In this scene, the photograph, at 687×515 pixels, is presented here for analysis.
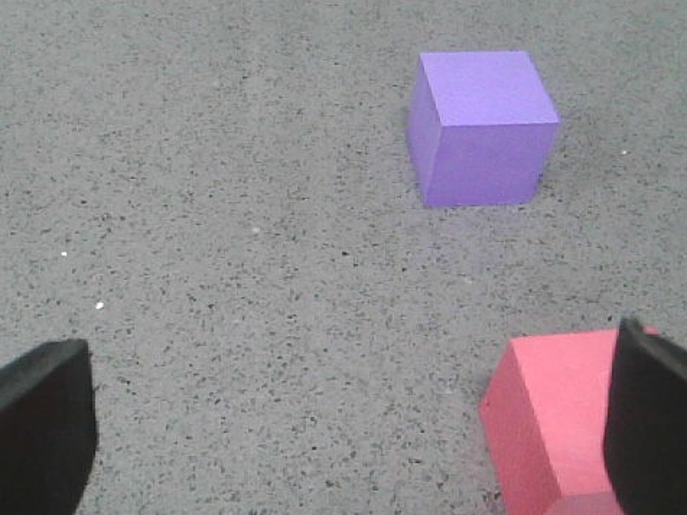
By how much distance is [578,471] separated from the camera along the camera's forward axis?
0.24 m

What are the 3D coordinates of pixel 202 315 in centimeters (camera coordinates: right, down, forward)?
(-6.7, 2.7, 33.8)

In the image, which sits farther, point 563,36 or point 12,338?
point 563,36

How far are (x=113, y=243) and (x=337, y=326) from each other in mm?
123

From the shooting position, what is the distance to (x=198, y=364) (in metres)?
0.32

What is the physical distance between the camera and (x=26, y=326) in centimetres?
32.9

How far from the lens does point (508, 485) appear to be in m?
0.28

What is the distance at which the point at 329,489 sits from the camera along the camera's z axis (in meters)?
0.29

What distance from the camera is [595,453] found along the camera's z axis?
0.792 feet

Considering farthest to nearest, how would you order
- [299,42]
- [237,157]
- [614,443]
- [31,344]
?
[299,42] > [237,157] > [31,344] > [614,443]

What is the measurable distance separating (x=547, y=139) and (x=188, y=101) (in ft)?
0.71

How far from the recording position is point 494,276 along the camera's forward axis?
0.36 meters

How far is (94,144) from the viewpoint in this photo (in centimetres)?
40.6

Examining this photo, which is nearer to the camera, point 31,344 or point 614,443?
point 614,443

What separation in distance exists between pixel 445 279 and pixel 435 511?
115mm

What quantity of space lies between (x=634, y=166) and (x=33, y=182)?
1.125 feet

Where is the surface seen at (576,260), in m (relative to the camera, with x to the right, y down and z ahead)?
(0.122, 0.001, 0.370)

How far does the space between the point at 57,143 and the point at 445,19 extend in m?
0.28

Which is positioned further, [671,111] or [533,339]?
[671,111]

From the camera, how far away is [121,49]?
18.23 inches

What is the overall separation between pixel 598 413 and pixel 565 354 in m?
0.02

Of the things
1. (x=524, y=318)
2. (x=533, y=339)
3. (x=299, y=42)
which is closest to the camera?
(x=533, y=339)

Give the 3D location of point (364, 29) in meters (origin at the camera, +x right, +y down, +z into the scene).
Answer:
(0.015, -0.162, 0.495)
